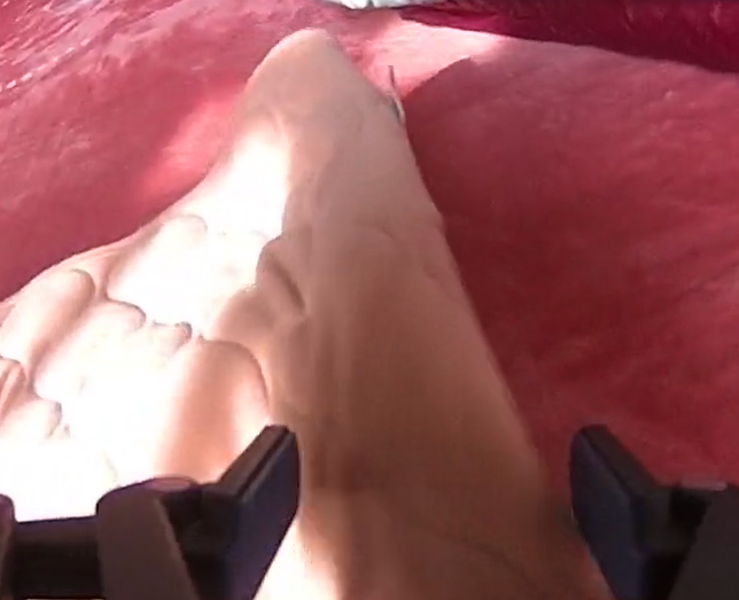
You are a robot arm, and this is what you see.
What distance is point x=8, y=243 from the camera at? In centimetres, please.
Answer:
around 46.7 centimetres
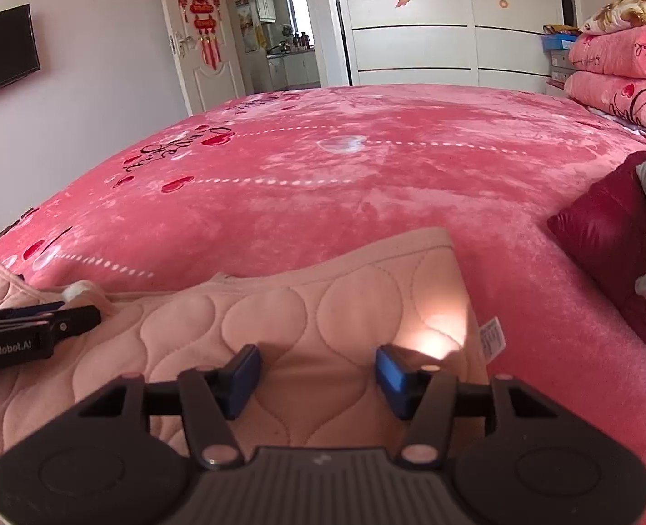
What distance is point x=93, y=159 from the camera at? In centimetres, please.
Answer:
around 145.0 centimetres
